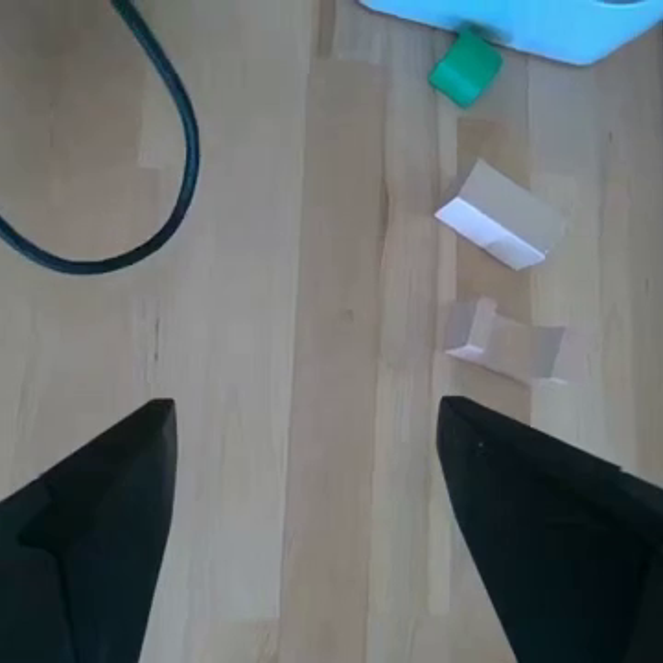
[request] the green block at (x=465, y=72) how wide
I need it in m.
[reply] 0.032 m.
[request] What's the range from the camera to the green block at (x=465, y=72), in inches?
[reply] 13.9 in.
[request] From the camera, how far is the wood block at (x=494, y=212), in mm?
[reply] 327 mm.
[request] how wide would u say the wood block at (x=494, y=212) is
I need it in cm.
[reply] 3.8 cm.
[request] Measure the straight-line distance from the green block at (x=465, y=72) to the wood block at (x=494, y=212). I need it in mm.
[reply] 93 mm.
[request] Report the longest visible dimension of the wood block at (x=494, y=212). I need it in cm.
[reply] 6.3 cm.
